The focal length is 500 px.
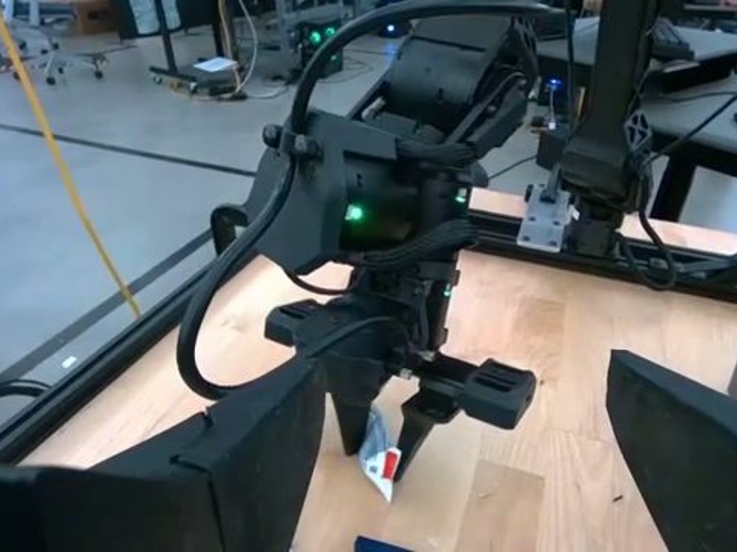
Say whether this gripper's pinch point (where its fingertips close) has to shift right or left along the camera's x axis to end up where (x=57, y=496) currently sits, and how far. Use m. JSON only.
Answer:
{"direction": "left", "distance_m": 0.045}

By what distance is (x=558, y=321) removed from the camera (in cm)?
47.5

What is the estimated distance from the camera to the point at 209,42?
487.9 cm

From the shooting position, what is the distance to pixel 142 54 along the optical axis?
5.227 metres

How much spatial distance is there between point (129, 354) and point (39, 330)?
1670mm

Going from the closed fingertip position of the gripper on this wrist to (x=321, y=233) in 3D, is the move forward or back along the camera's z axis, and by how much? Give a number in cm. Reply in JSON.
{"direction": "forward", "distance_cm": 11.6}

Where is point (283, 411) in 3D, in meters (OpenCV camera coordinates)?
(-0.013, 0.022, 0.081)

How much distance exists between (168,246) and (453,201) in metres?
2.213

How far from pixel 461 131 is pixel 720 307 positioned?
1.361ft

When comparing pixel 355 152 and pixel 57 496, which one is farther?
pixel 355 152

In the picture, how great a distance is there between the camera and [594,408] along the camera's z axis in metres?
0.384

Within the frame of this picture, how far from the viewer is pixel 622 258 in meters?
0.532

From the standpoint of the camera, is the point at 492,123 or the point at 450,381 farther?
the point at 450,381

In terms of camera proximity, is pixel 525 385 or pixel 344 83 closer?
pixel 525 385

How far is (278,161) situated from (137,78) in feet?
16.542

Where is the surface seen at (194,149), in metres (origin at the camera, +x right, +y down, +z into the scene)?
(-1.070, -0.786, 3.212)

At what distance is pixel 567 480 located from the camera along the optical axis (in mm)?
333

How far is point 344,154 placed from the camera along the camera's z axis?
22.3 centimetres

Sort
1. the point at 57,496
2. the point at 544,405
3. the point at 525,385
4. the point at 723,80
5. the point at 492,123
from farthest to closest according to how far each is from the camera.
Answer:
the point at 723,80, the point at 544,405, the point at 525,385, the point at 492,123, the point at 57,496

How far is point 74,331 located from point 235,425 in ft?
6.562

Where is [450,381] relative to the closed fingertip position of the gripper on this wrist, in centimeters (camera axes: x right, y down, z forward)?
(3.0, 4.5, 19.6)

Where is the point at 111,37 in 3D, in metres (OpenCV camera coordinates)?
(-2.621, -2.454, 5.386)

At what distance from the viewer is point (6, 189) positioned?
2.766 m

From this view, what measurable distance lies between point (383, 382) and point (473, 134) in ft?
0.459

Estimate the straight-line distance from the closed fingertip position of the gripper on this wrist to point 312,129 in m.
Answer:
0.154

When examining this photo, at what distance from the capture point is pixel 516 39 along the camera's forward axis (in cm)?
25.6

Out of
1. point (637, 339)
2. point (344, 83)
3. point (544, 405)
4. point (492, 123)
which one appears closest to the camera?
point (492, 123)
